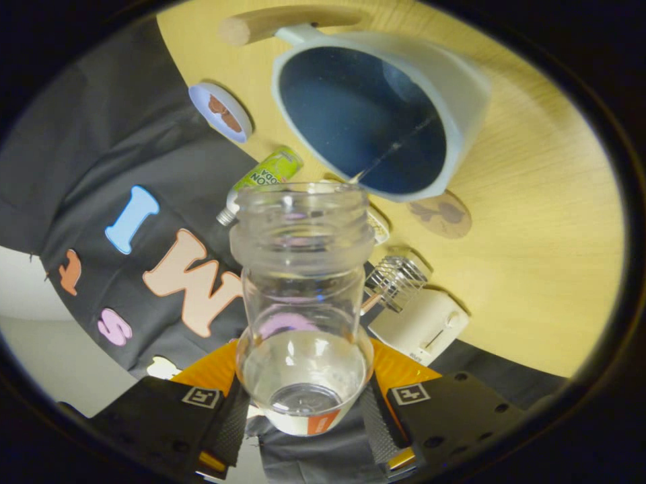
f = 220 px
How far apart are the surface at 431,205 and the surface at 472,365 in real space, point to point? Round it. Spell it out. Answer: Twenty-six inches.
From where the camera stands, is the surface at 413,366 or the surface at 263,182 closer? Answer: The surface at 413,366.
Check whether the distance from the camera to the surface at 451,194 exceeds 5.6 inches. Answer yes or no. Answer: Yes.
